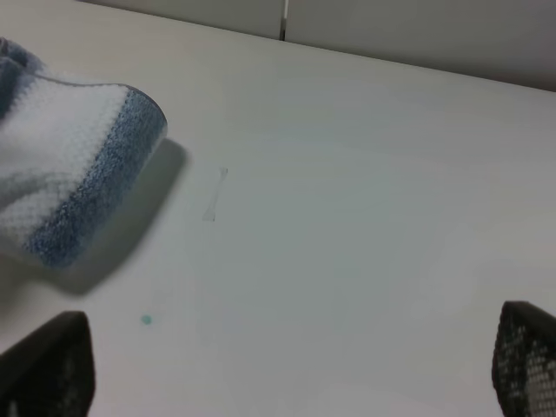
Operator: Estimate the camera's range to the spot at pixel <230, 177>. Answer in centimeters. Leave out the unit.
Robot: 50.1
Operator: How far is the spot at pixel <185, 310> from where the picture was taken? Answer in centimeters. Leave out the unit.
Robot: 40.5
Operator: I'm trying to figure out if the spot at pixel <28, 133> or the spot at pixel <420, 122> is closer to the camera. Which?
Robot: spot at pixel <28, 133>
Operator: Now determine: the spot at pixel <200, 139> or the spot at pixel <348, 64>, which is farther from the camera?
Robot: spot at pixel <348, 64>
